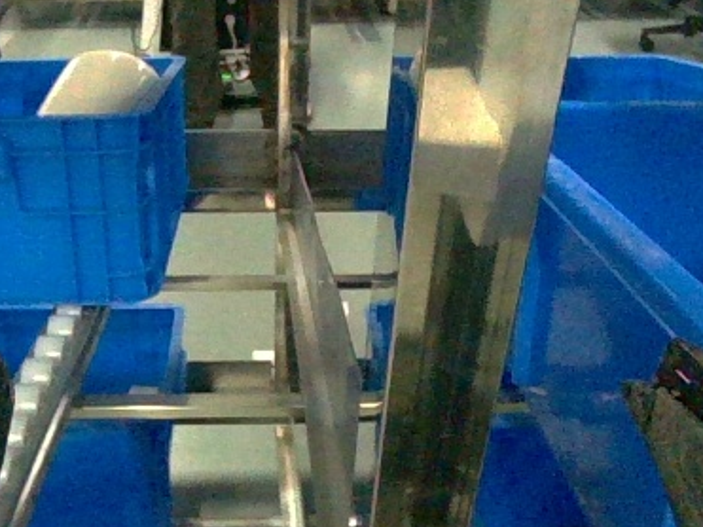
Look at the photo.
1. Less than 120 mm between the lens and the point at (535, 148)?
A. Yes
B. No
B.
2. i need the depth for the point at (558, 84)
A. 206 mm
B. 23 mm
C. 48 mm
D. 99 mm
A.
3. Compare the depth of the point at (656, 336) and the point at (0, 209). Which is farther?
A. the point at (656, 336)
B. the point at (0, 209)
B.
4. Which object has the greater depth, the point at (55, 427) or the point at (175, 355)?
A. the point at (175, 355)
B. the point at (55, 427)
A.
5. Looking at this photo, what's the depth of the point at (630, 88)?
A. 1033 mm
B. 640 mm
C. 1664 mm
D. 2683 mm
A.
